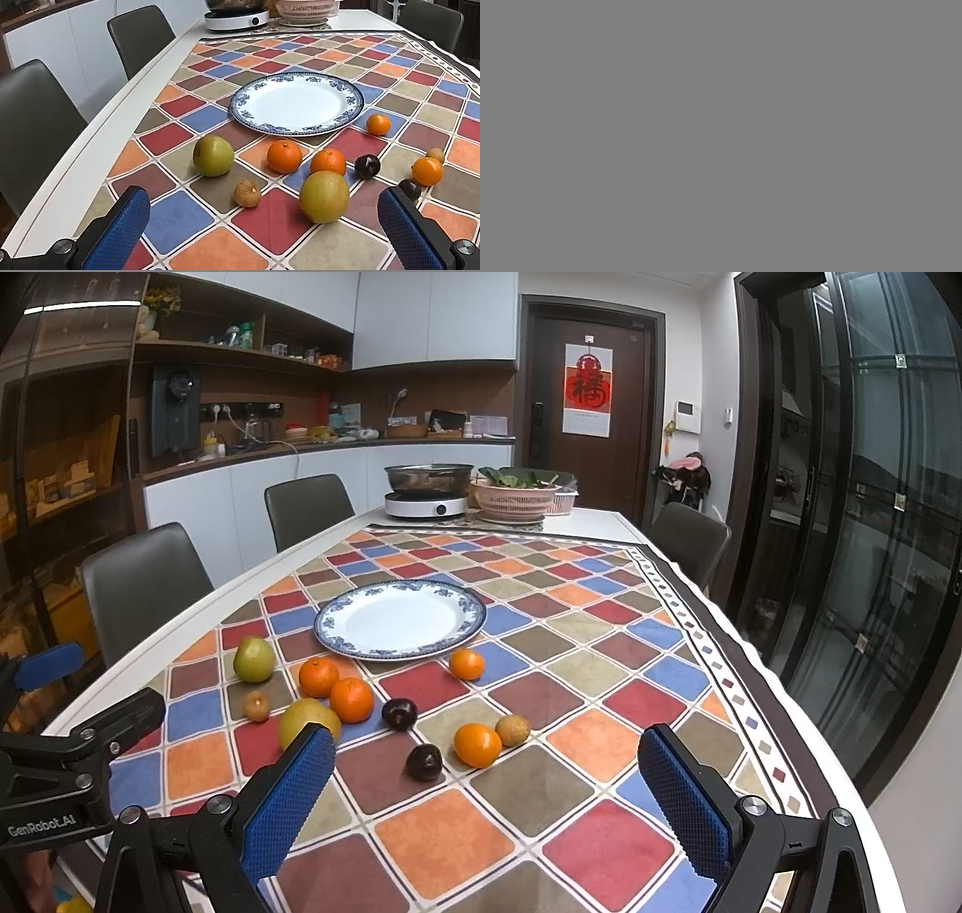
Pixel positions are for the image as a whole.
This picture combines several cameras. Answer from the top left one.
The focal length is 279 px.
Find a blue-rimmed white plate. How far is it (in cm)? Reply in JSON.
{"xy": [262, 122], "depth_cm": 40.2}
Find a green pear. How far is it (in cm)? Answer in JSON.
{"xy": [213, 155], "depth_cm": 29.6}
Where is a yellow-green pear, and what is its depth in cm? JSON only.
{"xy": [324, 197], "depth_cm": 22.8}
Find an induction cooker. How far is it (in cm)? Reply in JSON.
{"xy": [237, 14], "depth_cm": 94.1}
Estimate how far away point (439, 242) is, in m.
0.06
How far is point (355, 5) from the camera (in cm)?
244.9
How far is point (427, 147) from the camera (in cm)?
32.6
